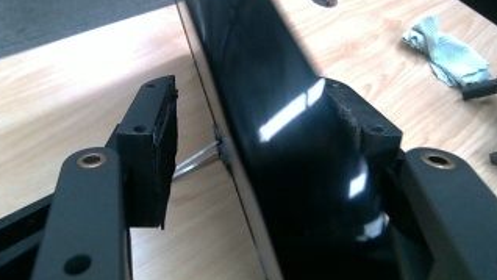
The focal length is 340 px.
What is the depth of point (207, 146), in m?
0.361
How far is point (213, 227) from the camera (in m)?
0.312
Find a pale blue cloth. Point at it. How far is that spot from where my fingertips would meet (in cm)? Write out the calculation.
Where the fingertips would meet: at (238, 118), depth ≈ 11.2 cm
Pale blue cloth: at (460, 66), depth ≈ 47.4 cm
Ahead = object depth − fingertip depth = 47.4 − 11.2 = 36.2 cm
Right of the fingertips ≈ 34.8 cm
Down from the fingertips ≈ -5.1 cm
Total distance = √(ahead² + right² + down²) = √(36.2² + 34.8² + (-5.1)²) = 50.5 cm
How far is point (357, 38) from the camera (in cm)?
50.6
